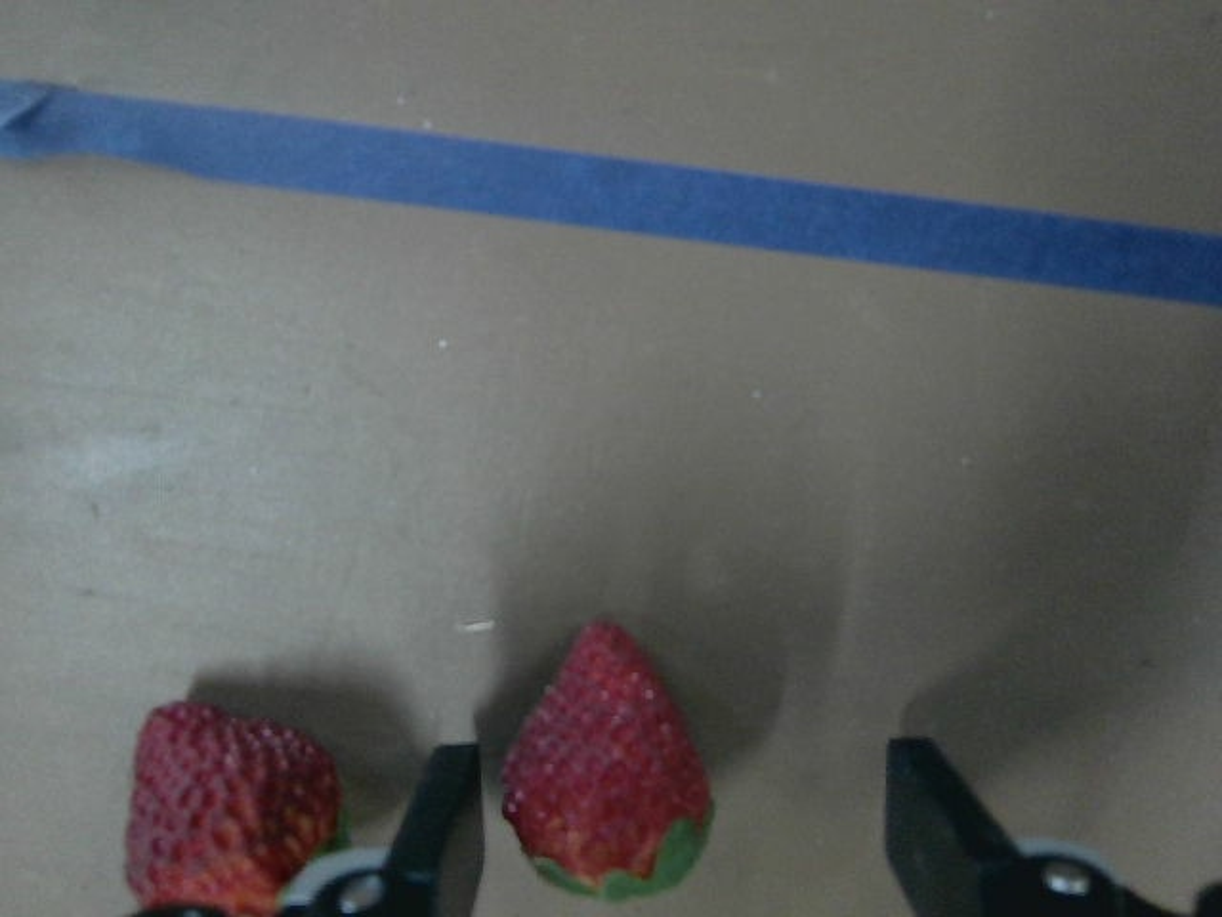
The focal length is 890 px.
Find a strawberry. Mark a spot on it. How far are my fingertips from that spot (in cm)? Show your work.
Where the fingertips would meet: at (681, 780), depth: about 16.0 cm
Strawberry: at (608, 803), depth: about 12.4 cm
Ahead = object depth - fingertip depth = 12.4 - 16.0 = -3.6 cm
Right of the fingertips: about -1.3 cm
Down from the fingertips: about -1.0 cm
Total distance = sqrt(ahead^2 + right^2 + down^2) = sqrt((-3.6)^2 + (-1.3)^2 + (-1.0)^2) = 4.0 cm
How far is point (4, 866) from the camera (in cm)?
16.2
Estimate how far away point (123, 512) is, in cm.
14.3
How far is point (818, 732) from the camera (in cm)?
15.1
